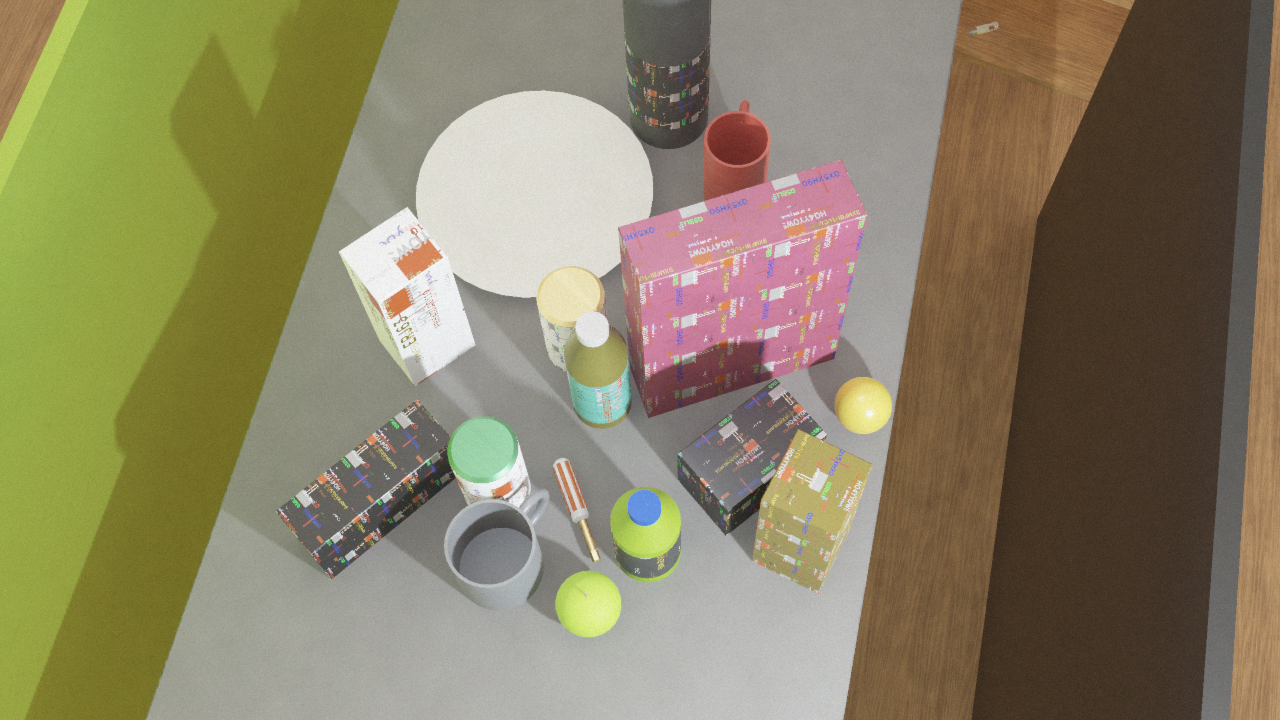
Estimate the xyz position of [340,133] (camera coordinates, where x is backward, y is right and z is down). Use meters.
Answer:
(-2.030, -0.415, -0.314)

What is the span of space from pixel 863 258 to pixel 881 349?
0.350 feet

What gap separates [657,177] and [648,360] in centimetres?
31.7

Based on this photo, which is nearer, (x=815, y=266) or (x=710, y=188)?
(x=815, y=266)

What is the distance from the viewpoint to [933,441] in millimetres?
2293

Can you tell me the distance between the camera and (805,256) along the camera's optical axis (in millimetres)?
1267

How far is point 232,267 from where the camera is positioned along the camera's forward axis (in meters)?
1.750

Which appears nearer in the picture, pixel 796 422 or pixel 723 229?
pixel 723 229

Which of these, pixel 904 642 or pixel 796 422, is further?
pixel 904 642

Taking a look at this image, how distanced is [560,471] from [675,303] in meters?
0.266

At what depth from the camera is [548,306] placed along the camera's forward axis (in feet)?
4.616

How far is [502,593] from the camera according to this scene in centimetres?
135.9

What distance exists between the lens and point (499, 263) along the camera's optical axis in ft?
5.099

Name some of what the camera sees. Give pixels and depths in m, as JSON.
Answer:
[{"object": "mug", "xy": [735, 148], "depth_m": 1.571}]

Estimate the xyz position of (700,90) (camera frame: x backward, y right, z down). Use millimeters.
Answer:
(-1540, 64, -284)

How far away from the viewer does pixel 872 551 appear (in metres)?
2.224

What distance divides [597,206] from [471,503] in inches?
14.48

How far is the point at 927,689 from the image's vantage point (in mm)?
2138
